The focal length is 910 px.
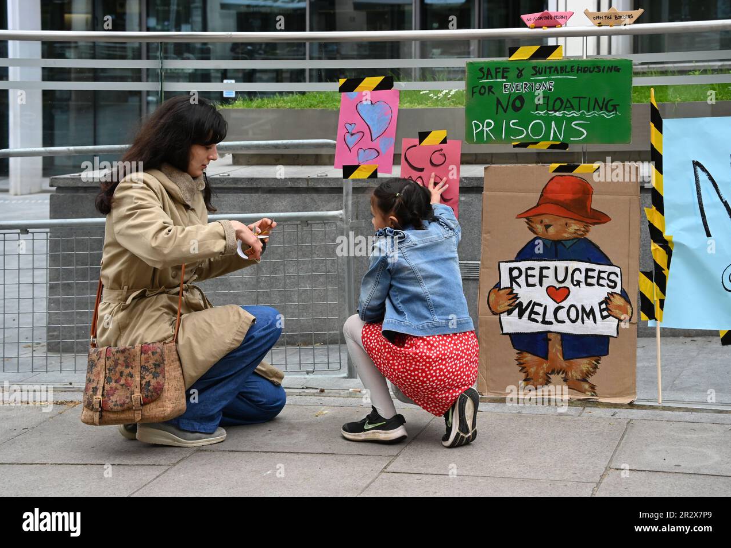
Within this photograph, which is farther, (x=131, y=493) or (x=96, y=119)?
(x=96, y=119)

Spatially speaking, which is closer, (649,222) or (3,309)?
(649,222)

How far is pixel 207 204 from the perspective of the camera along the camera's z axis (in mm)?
4533

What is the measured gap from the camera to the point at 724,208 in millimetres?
4661

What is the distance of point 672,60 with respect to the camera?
6394 millimetres

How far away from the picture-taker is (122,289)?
4.18 meters

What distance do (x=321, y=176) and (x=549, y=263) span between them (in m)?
2.33

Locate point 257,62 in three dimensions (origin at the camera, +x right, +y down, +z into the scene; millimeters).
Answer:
(-816, -1599, 6888)

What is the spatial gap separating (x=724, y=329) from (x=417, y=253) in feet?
5.77

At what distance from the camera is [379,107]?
5012 millimetres

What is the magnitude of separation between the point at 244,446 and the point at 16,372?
2390 millimetres

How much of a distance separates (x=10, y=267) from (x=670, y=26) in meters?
4.80

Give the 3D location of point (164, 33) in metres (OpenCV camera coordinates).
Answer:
(-1.26, -1.51, 5.71)

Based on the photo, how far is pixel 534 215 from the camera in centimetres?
487

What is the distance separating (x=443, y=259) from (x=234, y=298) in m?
2.73

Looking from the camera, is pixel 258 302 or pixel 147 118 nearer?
pixel 147 118

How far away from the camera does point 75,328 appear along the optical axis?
6.07 m

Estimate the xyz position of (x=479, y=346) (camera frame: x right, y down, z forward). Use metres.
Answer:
(0.63, 0.40, 5.04)

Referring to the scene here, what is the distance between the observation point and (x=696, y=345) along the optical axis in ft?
21.2

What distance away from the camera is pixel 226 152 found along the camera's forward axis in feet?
19.1

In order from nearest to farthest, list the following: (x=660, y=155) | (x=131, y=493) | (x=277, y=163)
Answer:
(x=131, y=493), (x=660, y=155), (x=277, y=163)

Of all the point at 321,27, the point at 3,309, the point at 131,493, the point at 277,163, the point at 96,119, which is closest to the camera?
the point at 131,493
